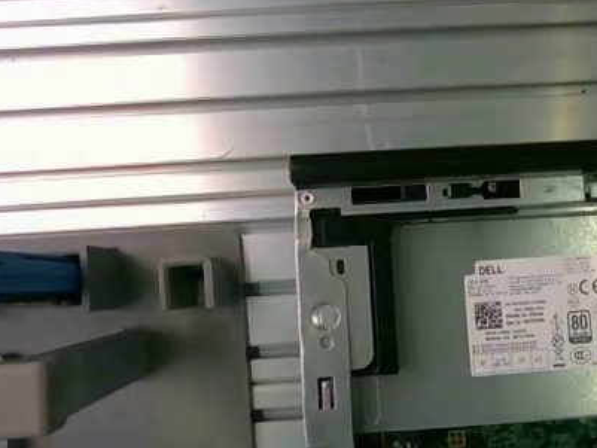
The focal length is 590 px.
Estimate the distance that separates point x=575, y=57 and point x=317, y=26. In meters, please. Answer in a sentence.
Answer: Measured in 3D, the distance from point x=575, y=57 to point x=317, y=26 is 0.168 meters.
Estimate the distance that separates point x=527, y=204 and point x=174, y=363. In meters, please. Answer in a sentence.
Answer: Measured in 3D, the distance from point x=527, y=204 to point x=174, y=363 is 0.247 meters.
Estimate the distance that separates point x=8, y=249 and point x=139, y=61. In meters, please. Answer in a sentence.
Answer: Measured in 3D, the distance from point x=8, y=249 to point x=139, y=61 is 0.144 meters.
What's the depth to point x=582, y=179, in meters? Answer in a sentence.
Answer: From the viewpoint of this photo, point x=582, y=179 is 0.203 meters away.
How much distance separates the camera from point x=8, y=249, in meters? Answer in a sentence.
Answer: Point x=8, y=249 lies at roughly 0.383 meters from the camera.
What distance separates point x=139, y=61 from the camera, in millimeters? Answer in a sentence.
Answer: Along the camera's viewing axis, point x=139, y=61 is 392 millimeters out.
